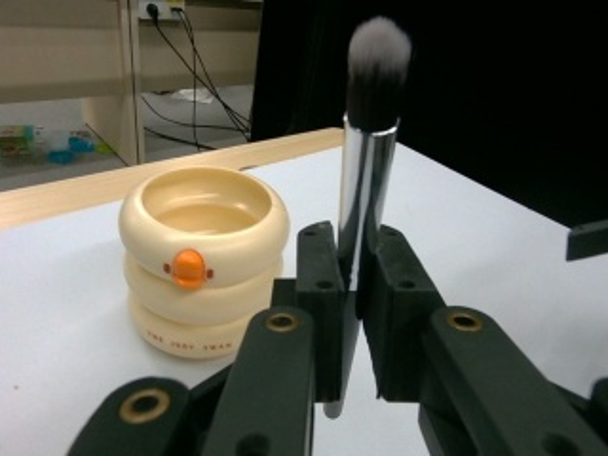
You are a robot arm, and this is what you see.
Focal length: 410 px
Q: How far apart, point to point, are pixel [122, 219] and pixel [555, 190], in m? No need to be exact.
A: They're about 0.96 m apart.
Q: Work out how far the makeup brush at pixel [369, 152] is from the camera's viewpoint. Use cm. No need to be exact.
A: Roughly 7 cm.
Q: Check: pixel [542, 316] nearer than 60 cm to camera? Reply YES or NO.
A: YES.
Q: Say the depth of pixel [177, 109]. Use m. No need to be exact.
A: Pixel [177, 109] sits about 2.34 m away.
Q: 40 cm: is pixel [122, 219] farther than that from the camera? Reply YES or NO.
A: NO.
